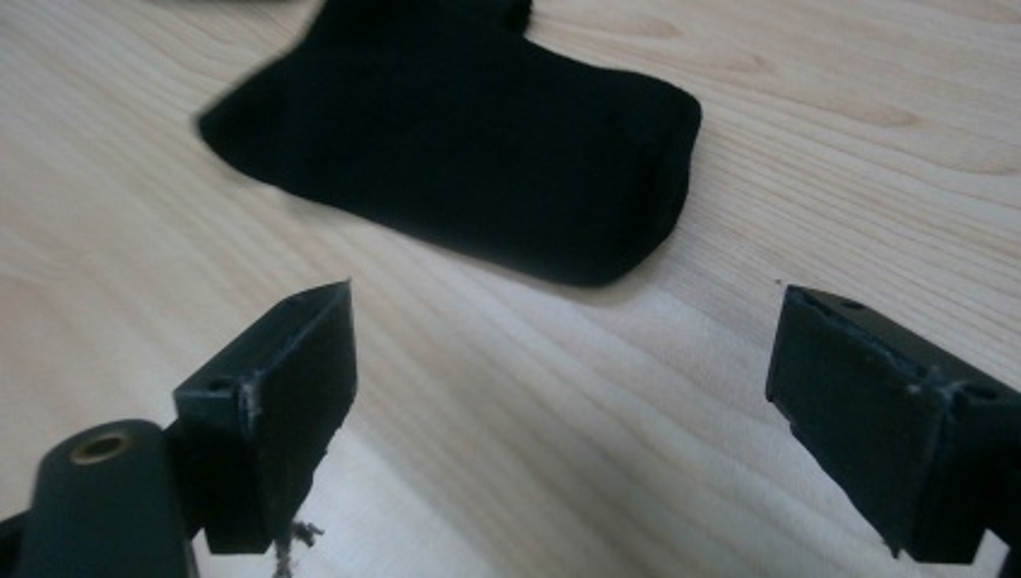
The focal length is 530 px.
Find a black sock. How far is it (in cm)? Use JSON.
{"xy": [504, 150], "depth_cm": 17.3}
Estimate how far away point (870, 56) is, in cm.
17.9
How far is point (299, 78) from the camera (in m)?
0.179
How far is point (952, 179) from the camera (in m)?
0.156
